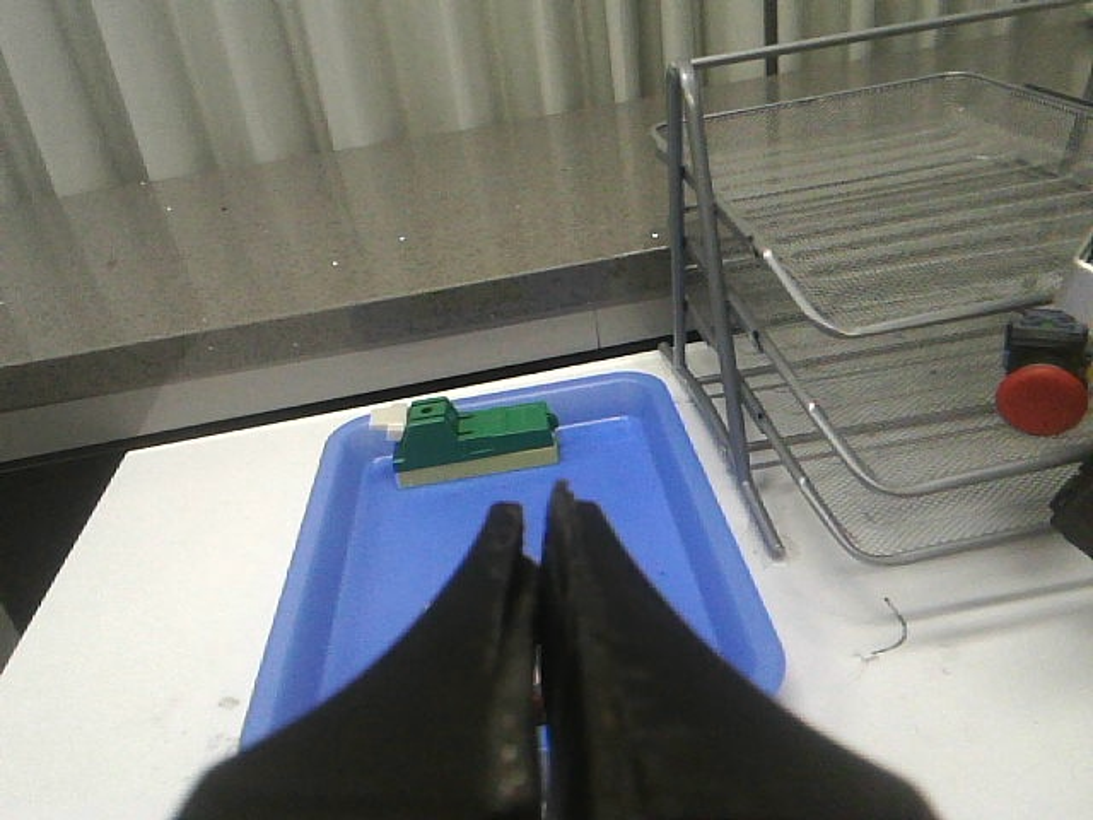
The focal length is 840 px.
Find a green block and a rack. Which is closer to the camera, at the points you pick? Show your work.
Green block: at (446, 445), depth ≈ 59.6 cm
Rack: at (866, 231), depth ≈ 51.1 cm
Depths: 51.1 < 59.6
Closer: rack
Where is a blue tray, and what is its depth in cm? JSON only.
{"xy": [381, 545], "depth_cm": 55.5}
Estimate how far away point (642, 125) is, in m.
1.109
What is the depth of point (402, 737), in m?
0.066
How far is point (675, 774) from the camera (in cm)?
6.1
